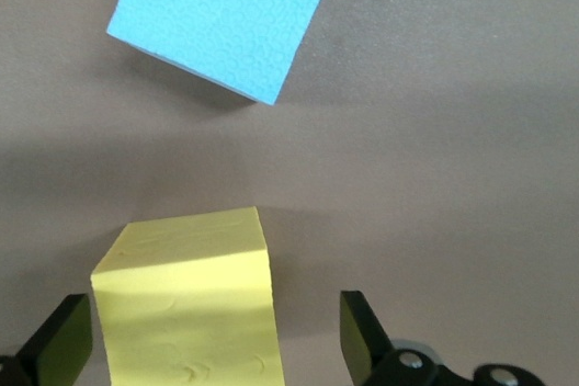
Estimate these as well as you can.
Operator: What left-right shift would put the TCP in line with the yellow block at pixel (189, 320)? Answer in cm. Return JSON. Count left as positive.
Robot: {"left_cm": 0.8}
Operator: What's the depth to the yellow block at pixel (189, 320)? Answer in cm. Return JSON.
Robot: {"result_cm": 14.3}
